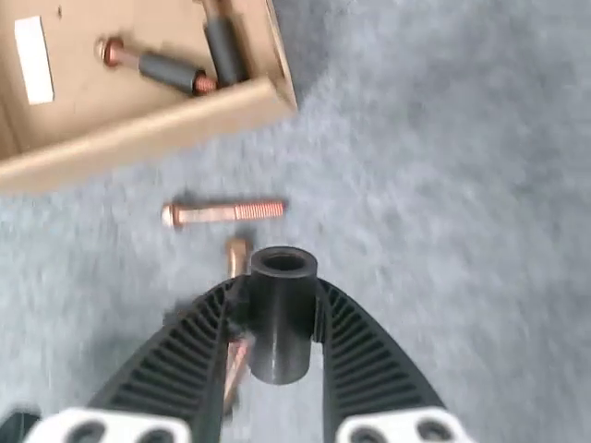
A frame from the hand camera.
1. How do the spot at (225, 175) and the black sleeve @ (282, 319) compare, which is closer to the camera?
The black sleeve @ (282, 319).
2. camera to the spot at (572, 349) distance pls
250 millimeters.
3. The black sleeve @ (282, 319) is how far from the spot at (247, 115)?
134 millimeters.
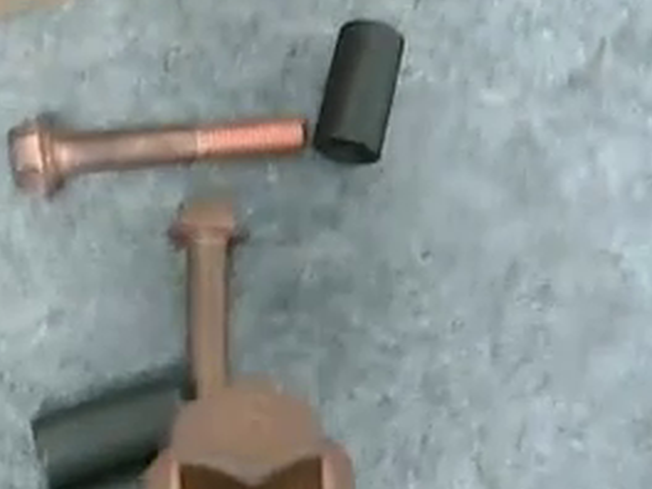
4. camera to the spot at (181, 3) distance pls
302 millimeters.
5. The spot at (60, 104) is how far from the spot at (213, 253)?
56 millimeters.
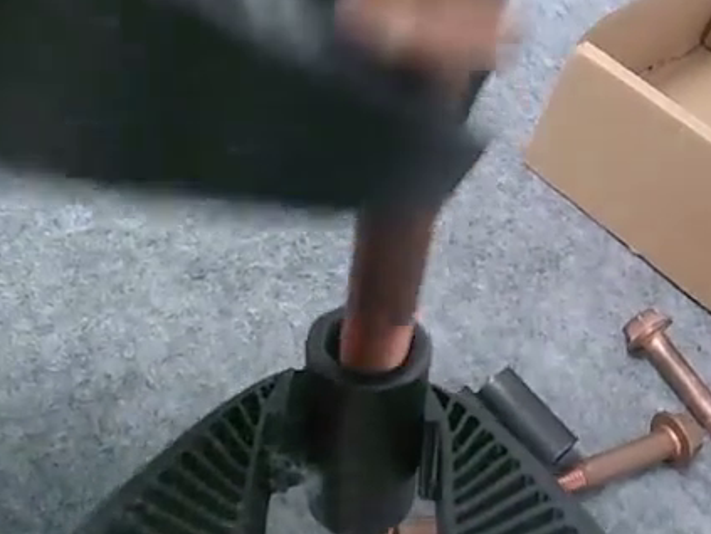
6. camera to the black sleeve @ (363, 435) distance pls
107 millimeters.
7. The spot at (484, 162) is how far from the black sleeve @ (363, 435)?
256 millimeters.
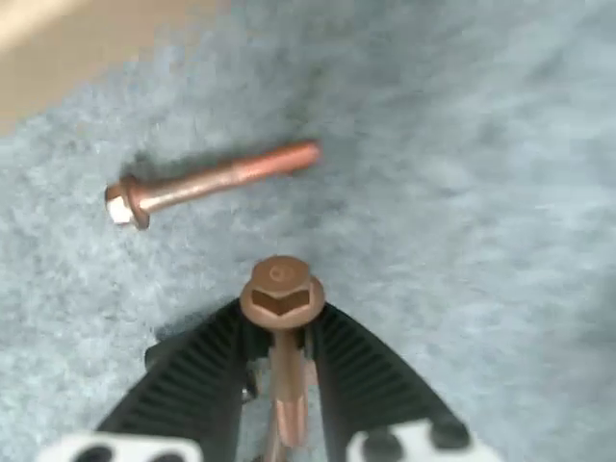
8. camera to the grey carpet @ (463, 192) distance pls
169 millimeters.
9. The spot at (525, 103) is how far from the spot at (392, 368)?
119 millimeters.
